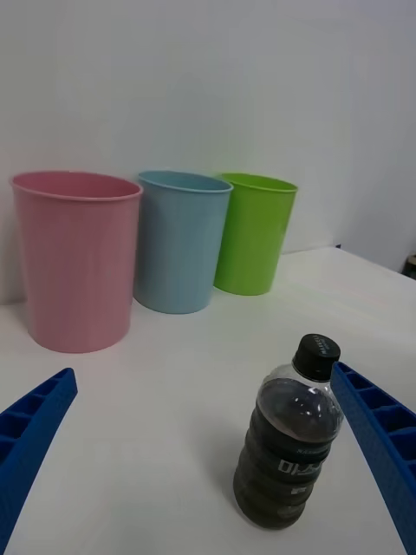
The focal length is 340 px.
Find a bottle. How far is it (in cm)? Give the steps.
Position in the image: (290, 441)
Edge pixels: (250, 419), (331, 442)
Span in the image = sqrt((331 - 250)^2 + (442 - 419)^2) = 84 px
Real span: about 6.4 cm
Depth = focal length * real span / span in the image = 340 * 6.4 / 84 = 25.9 cm
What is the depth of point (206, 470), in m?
0.342
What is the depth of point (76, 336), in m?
0.466
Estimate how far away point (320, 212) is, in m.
0.963
